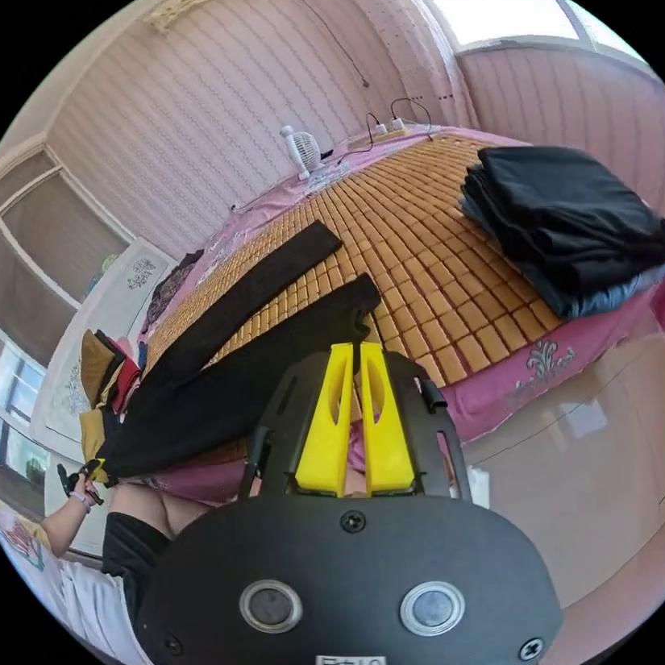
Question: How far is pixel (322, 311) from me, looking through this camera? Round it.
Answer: 14 inches

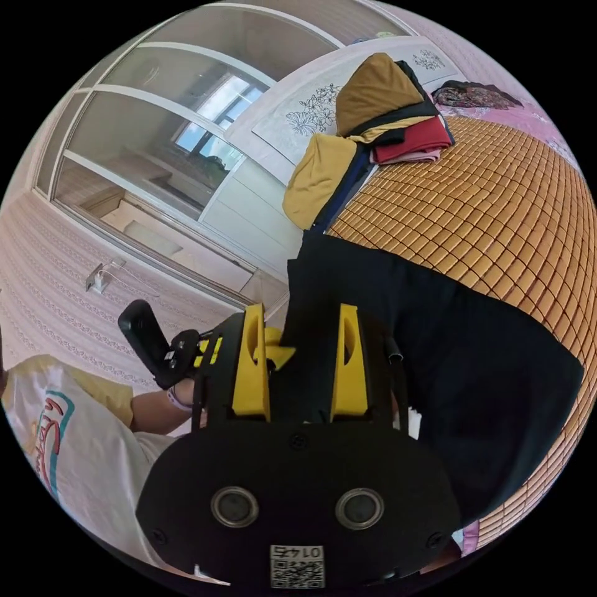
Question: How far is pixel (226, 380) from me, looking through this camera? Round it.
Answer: 3 inches

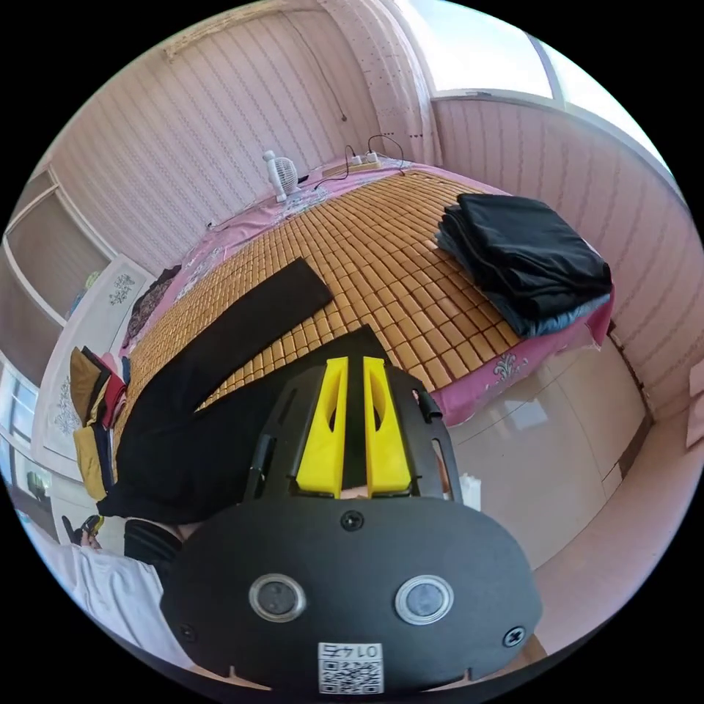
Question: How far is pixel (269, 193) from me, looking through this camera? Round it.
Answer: 49 inches

